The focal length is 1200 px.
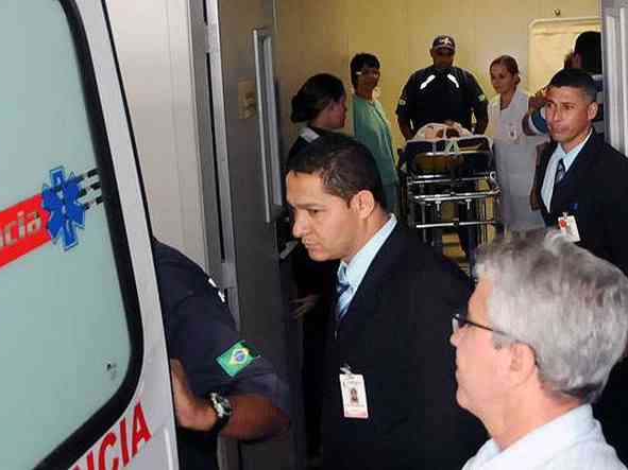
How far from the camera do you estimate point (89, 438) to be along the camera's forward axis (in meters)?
1.65

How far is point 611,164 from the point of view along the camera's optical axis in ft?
14.8

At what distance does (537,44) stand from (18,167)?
12.6m

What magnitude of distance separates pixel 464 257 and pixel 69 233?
30.2ft

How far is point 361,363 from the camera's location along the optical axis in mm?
3048

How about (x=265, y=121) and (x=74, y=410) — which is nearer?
(x=74, y=410)

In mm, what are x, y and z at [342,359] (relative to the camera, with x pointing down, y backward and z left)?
(321, -3101, -74)

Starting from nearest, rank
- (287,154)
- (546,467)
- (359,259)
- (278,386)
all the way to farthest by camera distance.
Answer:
(546,467), (278,386), (359,259), (287,154)

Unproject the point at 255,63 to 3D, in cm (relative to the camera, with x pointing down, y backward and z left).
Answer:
(-67, -466, 23)

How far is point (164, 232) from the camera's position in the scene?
3692 millimetres

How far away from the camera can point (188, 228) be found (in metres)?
3.69

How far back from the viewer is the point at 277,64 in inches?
206

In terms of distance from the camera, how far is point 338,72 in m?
11.3

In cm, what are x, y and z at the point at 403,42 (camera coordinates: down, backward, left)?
(-221, -1382, -103)

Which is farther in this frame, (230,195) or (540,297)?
(230,195)

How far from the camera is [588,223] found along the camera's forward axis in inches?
184

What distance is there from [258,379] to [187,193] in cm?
118

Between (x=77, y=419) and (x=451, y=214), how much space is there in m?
9.83

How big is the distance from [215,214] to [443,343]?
3.76ft

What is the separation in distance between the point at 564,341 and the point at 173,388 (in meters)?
0.71

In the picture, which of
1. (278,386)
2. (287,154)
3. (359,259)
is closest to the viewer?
(278,386)

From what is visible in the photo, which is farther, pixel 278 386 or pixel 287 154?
pixel 287 154

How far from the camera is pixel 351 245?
3263 mm
